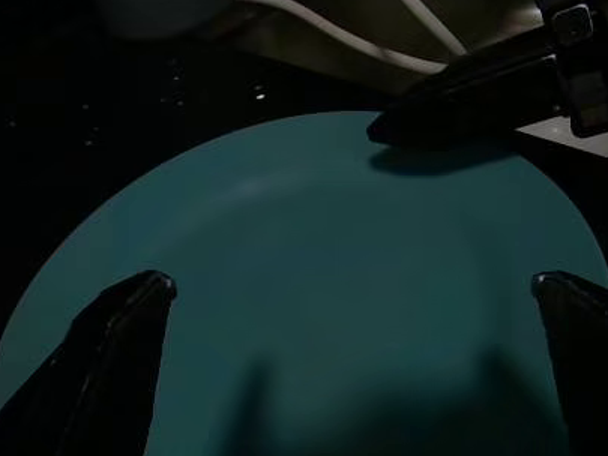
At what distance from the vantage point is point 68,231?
0.297m

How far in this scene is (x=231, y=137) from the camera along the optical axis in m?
0.273

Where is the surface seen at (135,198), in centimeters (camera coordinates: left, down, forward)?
(7.1, -1.3, 25.6)

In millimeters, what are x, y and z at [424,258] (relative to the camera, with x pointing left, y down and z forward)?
(-42, 10, 211)

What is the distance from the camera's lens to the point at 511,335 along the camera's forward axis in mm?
174

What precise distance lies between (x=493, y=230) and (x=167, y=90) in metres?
0.261

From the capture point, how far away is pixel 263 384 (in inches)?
7.65

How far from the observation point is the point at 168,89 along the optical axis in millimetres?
395

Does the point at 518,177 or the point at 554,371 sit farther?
the point at 518,177

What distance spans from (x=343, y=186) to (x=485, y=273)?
0.246 ft

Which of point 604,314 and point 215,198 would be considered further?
point 215,198

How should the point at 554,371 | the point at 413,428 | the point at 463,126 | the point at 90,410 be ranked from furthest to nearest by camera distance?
the point at 463,126 → the point at 413,428 → the point at 554,371 → the point at 90,410

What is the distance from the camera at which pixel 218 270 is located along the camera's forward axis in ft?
0.776

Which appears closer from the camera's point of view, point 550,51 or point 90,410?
point 90,410

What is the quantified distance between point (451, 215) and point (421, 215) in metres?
0.012

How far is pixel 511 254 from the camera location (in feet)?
0.625

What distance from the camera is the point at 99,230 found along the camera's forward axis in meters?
0.246

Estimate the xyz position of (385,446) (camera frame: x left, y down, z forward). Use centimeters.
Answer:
(-2.2, 6.0, 16.6)

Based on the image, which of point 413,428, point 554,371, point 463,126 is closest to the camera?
point 554,371

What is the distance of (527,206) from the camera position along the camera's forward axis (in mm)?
197

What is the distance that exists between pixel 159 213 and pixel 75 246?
0.036 metres

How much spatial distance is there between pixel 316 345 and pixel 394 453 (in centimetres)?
4.9
